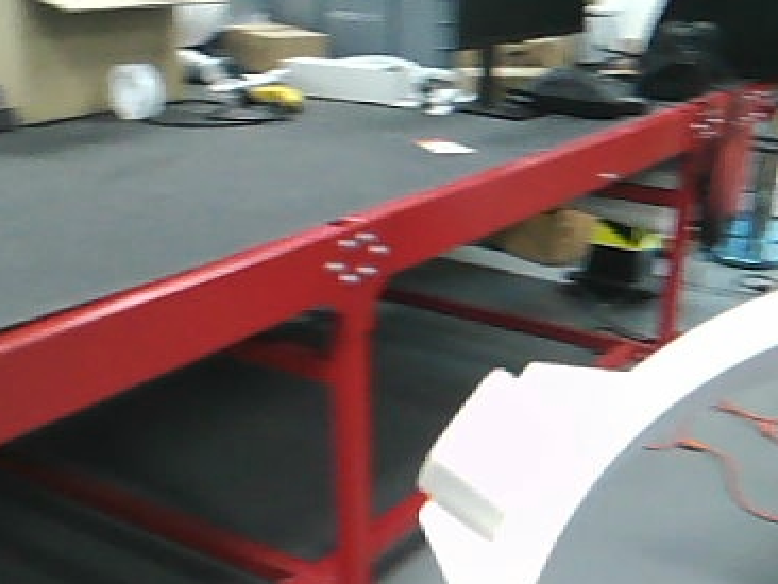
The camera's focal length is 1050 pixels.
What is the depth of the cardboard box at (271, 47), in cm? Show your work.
Actual span ≈ 25.5 cm
Endpoints: (224, 47), (328, 47)
Span in the image = 328 - 224 = 104 px
Distance from the camera = focal length × actual span / span in the image = 1050 × 25.5 / 104 = 257.5 cm
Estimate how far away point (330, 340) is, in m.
1.493
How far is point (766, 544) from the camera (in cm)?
213.9
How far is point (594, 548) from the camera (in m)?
2.118
